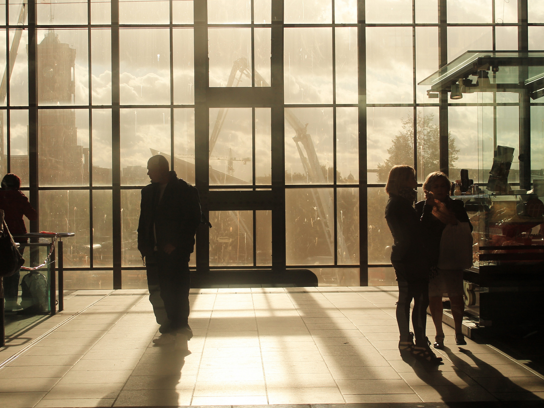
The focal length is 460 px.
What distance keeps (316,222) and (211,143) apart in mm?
2412

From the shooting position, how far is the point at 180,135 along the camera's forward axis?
8.34 meters

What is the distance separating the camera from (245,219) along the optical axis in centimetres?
837

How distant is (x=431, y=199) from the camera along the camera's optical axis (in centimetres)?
415

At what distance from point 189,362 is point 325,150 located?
214 inches

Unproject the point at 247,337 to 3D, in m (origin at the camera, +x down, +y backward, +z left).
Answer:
(1.35, -4.63, 0.25)

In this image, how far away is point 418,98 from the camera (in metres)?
8.54

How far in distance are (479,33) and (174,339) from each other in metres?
7.81

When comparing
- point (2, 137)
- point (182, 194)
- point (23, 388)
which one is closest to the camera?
point (23, 388)

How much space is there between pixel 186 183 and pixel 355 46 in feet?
18.0

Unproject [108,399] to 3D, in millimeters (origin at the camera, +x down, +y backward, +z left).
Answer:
(1328, -3091, 1113)

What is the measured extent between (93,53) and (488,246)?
23.7ft

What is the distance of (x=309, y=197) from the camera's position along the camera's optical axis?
847cm

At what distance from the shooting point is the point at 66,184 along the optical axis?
8174 mm

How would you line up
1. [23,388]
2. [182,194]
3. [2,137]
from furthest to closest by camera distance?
[2,137]
[182,194]
[23,388]

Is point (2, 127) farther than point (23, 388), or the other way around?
point (2, 127)

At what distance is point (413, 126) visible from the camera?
8.52 metres

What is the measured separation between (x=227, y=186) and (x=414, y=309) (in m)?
5.10

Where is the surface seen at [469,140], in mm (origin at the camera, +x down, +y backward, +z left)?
(-1128, -8289, -3515)

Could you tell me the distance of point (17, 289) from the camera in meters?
5.35

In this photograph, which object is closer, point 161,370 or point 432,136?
point 161,370

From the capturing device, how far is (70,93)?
8230mm

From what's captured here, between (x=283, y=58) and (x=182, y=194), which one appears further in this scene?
(x=283, y=58)
